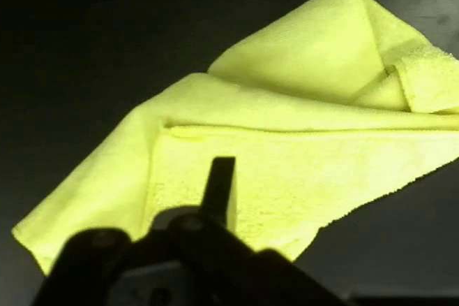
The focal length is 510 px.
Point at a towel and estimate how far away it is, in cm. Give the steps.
Pixel: (342, 107)
Opposite edges: (202, 73), (307, 245)
Size in pixels = √((307 − 202)² + (245 − 73)²) = 202 px
Real size ≈ 13.4 cm
Depth = focal length × real size ÷ size in pixels = 510 × 13.4 ÷ 202 = 33.8 cm
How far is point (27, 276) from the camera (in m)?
0.339
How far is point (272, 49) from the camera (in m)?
0.355
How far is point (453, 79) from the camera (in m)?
0.349
